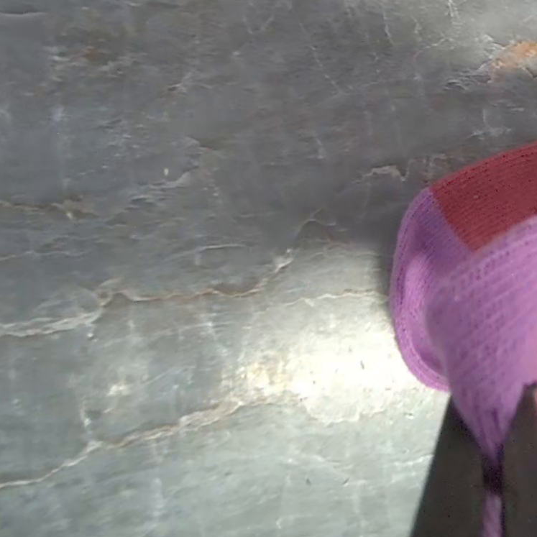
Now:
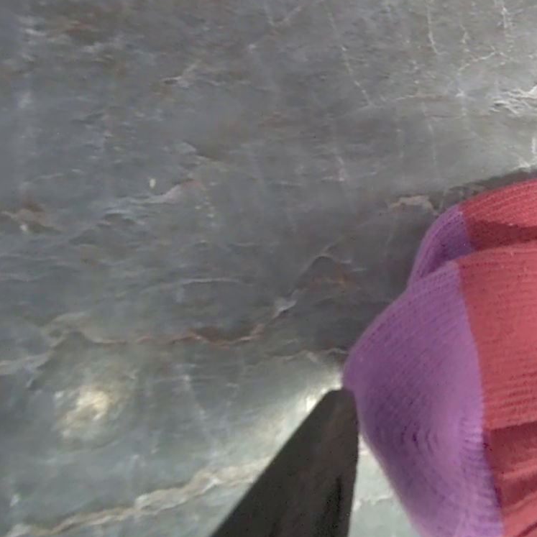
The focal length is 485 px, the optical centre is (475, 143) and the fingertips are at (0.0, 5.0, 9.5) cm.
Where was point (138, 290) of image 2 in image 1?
[164, 257]
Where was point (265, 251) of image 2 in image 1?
[263, 220]
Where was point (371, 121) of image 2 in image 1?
[341, 107]
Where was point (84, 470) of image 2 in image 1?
[137, 399]
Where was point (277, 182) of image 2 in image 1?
[267, 163]
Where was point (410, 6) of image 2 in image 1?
[367, 6]
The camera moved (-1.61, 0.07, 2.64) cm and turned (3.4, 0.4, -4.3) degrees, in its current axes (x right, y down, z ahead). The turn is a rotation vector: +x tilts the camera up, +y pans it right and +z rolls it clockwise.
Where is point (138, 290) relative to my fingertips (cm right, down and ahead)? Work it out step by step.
In image 1: (164, 257)
Lens distortion: small
Corrected for the turn = (164, 257) rotated by (-3.4, -0.4, 4.3) degrees = (146, 264)
Disparity in y = 264 - 290 = -26 px
Pixels from centre = 264 - 143 = 121 px
Depth = (focal length * move down - pixels from centre * move ahead) / disparity = (485 * 0.07 - 121 * 2.64) / (-26) = (33.95 - 319.44) / (-26) = -285.49 / (-26) = 11.0 cm
Right of the camera ≈ -7.7 cm
Down from the camera ≈ 3.1 cm
Offset = (right, down, depth) - fingertips = (-7.7, 3.1, 11.0) - (0.0, 5.0, 9.5) = (-7.7, -1.9, 1.5) cm
Between the fingers? no
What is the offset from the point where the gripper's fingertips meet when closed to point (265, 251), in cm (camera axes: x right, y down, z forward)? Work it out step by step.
In image 1: (263, 220)
Lens distortion: small
Corrected for the turn = (263, 220) rotated by (-3.4, -0.4, 4.3) degrees = (250, 234)
Disparity in y = 234 - 251 = -17 px
Pixels from centre = 234 - 143 = 91 px
Depth = (focal length * move down - pixels from centre * move ahead) / disparity = (485 * 0.07 - 91 * 2.64) / (-17) = (33.95 - 240.24) / (-17) = -206.29 / (-17) = 12.1 cm
Right of the camera ≈ -5.3 cm
Down from the camera ≈ 2.5 cm
Offset = (right, down, depth) - fingertips = (-5.3, 2.5, 12.1) - (0.0, 5.0, 9.5) = (-5.3, -2.5, 2.6) cm
Between the fingers? no
